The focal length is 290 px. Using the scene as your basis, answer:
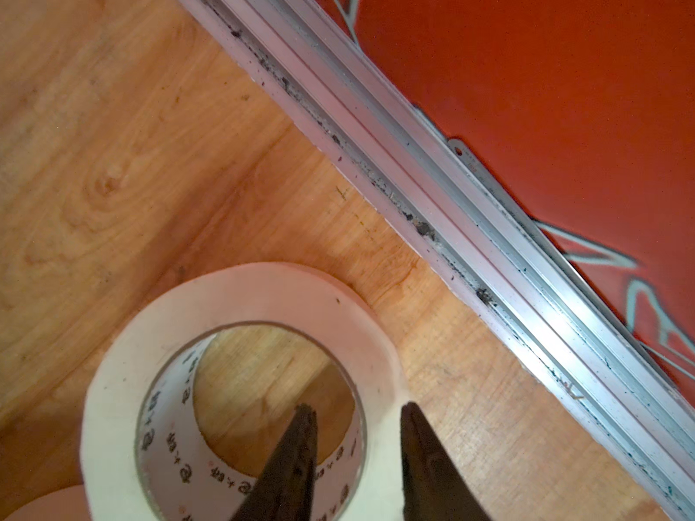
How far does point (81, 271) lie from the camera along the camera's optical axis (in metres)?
0.14

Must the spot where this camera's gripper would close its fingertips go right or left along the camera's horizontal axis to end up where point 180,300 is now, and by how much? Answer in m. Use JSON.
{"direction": "left", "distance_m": 0.063}

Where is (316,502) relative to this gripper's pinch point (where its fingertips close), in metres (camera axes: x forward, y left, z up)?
(0.023, 0.017, -0.042)

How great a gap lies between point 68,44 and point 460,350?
242 millimetres

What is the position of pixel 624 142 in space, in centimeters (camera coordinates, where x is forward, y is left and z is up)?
(11.0, -10.9, 4.3)

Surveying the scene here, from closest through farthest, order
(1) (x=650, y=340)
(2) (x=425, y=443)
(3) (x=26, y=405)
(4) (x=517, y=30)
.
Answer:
(2) (x=425, y=443)
(4) (x=517, y=30)
(3) (x=26, y=405)
(1) (x=650, y=340)

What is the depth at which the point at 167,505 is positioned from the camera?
0.11m

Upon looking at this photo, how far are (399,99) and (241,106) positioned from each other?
96 mm

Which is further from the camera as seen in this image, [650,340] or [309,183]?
[650,340]

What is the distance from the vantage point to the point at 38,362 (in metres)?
0.14

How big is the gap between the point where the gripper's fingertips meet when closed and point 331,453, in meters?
0.06

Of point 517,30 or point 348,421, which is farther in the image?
point 348,421

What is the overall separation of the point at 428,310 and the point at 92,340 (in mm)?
162

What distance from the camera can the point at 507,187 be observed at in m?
0.18

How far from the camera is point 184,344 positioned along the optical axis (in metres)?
0.10

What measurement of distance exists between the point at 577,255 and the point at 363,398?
162 millimetres

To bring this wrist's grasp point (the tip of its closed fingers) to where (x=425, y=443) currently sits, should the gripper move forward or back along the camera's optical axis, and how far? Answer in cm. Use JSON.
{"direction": "back", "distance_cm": 2.1}

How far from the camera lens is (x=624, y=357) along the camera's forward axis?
0.19 m

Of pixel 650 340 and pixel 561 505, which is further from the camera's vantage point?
pixel 650 340

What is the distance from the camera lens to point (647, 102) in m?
0.10

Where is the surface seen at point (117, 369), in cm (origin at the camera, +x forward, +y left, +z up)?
(10.2, 7.7, -3.4)

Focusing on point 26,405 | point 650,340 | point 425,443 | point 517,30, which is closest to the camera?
point 425,443

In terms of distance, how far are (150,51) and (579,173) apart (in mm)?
219

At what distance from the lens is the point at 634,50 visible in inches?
3.46

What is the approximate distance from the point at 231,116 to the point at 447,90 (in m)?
0.12

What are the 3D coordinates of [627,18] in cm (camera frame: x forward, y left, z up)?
(8.3, -8.4, 6.8)

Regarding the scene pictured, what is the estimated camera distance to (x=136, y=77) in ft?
0.49
